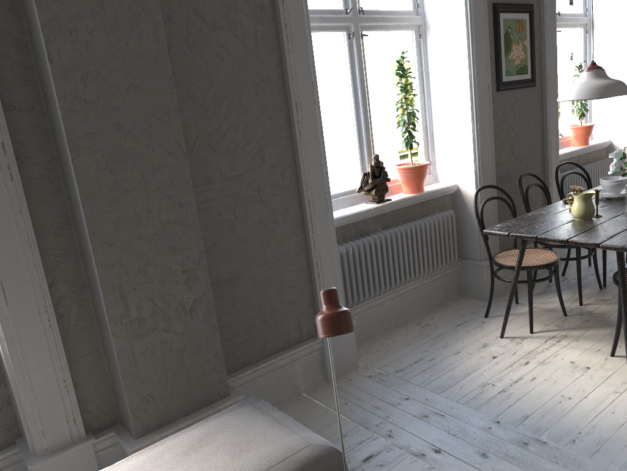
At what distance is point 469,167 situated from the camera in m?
3.99

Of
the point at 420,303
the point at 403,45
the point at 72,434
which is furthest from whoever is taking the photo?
the point at 403,45

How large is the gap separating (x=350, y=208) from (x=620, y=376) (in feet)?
6.10

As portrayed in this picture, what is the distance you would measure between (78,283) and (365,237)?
5.97 feet

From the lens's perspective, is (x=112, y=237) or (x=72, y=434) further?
(x=72, y=434)

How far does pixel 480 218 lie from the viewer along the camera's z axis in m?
3.69

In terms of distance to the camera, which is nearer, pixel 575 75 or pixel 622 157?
pixel 622 157

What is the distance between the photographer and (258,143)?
2.80 m

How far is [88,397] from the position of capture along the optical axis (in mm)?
2393

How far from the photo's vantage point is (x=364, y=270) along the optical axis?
3.52m

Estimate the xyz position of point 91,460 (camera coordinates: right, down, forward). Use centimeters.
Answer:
(-107, 98, 237)

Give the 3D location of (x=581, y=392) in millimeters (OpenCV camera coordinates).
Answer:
(1270, 811, 2810)

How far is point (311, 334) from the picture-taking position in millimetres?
3156

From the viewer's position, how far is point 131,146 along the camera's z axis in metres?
2.20

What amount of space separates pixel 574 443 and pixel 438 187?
205 centimetres

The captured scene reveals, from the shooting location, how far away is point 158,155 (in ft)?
7.46

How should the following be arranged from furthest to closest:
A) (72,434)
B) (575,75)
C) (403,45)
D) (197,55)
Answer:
(403,45), (575,75), (197,55), (72,434)

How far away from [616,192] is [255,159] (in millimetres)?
2561

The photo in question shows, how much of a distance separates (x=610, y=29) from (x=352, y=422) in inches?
187

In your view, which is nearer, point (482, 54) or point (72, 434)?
point (72, 434)

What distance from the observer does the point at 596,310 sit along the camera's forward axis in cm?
376

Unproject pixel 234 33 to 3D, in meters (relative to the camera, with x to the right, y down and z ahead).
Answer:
(-0.50, -0.98, 2.65)

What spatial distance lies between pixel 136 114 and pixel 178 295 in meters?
0.79
